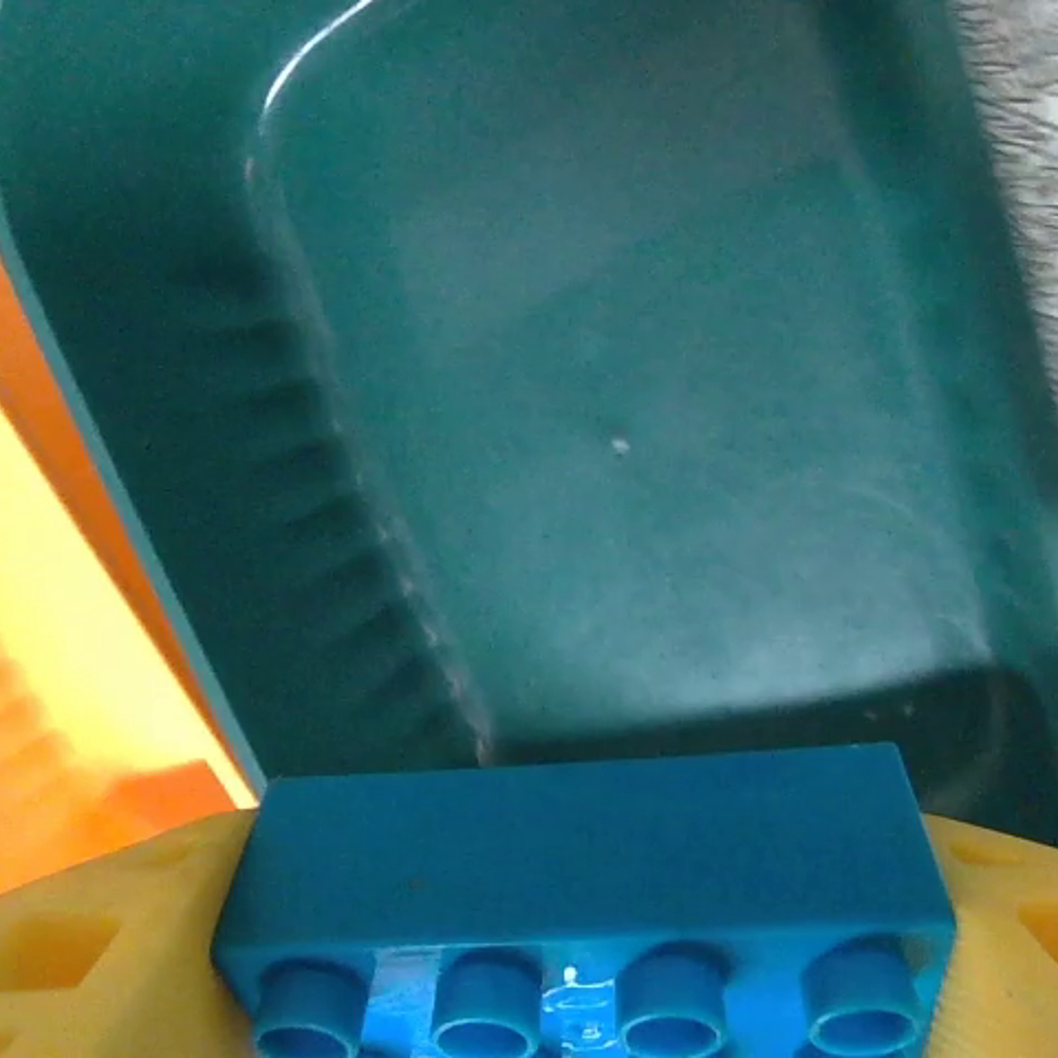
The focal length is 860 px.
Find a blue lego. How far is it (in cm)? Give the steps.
Position in the image: (748, 904)
Opposite edges: (228, 901), (948, 901)
Size in pixels = 948 − 228 = 720 px
Physical size ≈ 5.9 cm
Depth = focal length × physical size ÷ size in pixels = 860 × 5.9 ÷ 720 = 7.0 cm
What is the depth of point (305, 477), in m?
0.211
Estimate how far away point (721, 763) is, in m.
0.081
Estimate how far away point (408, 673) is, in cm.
22.9
